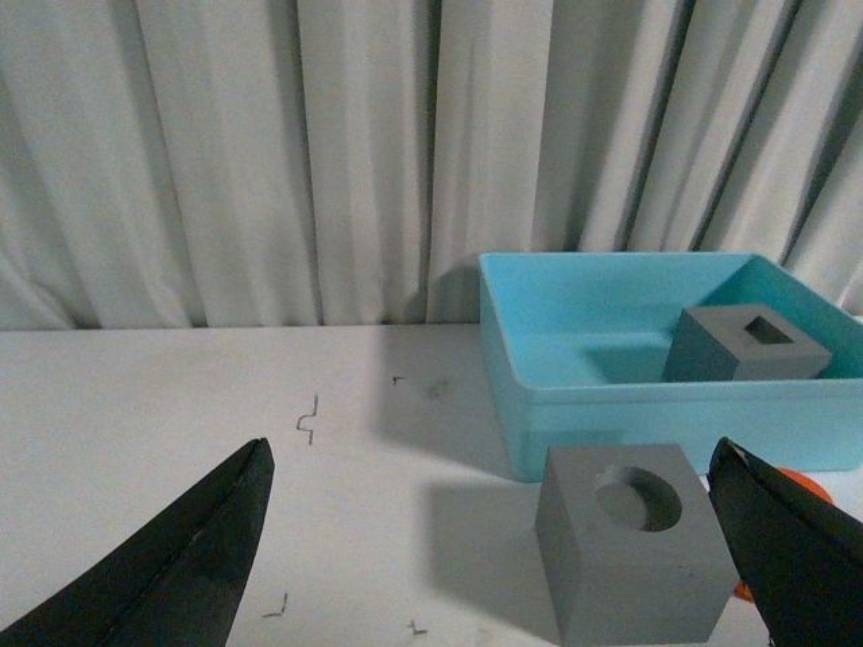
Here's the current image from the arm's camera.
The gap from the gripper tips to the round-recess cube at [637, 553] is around two hundred twenty-six millimetres.
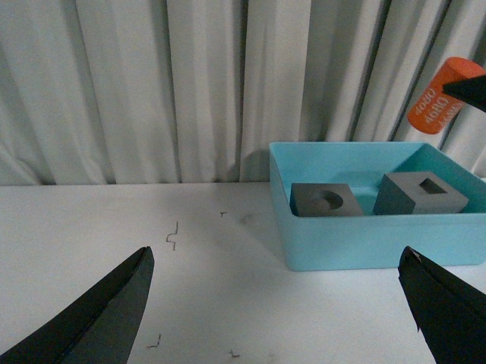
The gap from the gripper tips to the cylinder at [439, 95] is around two hundred seventy-nine millimetres.
